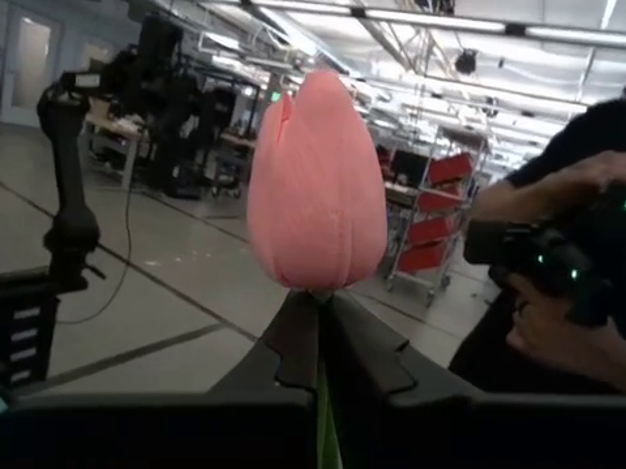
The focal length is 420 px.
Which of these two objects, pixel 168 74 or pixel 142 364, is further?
pixel 142 364

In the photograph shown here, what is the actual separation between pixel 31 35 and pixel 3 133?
52.44 inches

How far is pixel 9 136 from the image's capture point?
5460mm

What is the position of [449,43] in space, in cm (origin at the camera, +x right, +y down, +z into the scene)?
(169.1, -238.3, 537.7)

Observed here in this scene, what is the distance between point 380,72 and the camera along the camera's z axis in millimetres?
5597

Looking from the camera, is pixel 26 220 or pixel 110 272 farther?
pixel 26 220

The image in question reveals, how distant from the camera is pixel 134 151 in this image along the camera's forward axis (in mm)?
5240

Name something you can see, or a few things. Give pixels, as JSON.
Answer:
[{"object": "person", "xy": [578, 349]}]

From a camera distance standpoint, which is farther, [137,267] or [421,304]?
[421,304]

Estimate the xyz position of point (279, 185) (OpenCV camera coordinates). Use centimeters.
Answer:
(-0.8, -1.1, 9.6)

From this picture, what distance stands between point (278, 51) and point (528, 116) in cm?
324.9

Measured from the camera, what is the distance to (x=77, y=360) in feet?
6.181

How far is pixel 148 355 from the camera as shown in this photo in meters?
2.081

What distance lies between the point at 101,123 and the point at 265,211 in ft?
19.449

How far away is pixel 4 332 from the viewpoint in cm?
72.6

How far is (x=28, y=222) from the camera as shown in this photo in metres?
3.236

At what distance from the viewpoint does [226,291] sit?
3.136m

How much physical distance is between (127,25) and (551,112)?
17.882 feet
